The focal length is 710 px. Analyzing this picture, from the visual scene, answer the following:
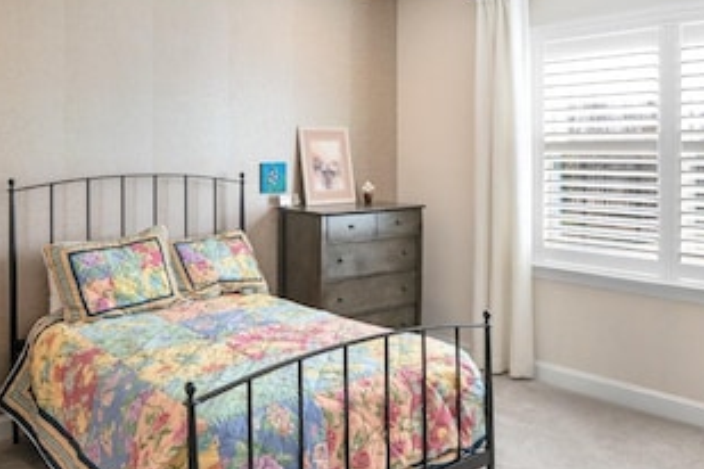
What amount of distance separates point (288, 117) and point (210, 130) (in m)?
0.63

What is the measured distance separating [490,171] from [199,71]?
2032mm

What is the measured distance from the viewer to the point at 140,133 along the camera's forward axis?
13.6 feet

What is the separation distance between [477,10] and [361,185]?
152 cm

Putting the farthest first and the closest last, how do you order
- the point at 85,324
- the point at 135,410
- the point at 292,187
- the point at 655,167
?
the point at 292,187 → the point at 655,167 → the point at 85,324 → the point at 135,410

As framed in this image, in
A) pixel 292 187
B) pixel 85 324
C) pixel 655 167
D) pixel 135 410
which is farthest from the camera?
pixel 292 187

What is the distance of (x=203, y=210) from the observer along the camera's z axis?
177 inches

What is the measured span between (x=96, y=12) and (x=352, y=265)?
220cm

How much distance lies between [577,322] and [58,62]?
3.46 meters

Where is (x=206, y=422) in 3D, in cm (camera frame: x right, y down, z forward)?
(-46, 59, 231)

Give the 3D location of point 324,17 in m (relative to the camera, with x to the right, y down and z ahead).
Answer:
(-0.20, -1.58, 5.01)

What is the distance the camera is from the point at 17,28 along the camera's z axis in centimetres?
364

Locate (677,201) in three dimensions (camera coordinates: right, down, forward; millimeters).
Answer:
(1838, -198, 4075)

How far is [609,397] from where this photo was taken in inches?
176

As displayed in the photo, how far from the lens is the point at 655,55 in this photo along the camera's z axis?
4.08 metres

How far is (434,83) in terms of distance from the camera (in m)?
5.25

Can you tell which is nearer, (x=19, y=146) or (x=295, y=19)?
(x=19, y=146)

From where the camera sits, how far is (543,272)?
472 centimetres

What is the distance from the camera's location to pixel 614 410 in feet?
14.2

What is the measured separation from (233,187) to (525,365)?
2229mm

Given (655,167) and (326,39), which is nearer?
(655,167)

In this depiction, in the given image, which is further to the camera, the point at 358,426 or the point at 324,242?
the point at 324,242

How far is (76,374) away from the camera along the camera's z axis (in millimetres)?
3037
